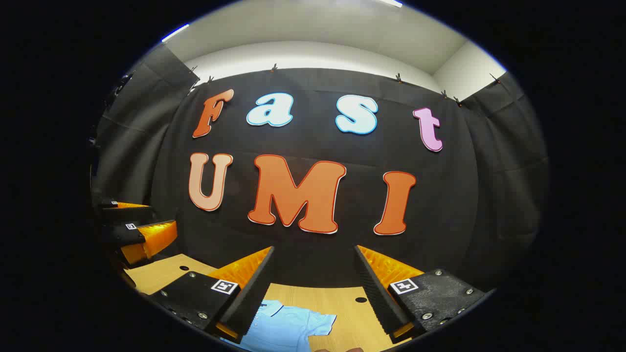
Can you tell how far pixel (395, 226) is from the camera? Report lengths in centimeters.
56.9 cm

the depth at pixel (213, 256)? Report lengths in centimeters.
56.6 cm

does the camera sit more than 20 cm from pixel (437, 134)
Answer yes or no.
yes

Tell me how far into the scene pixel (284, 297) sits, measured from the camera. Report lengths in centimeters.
45.4 cm

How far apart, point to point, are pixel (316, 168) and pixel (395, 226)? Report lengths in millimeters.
430 mm

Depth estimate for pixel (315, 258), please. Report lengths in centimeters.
57.7 cm

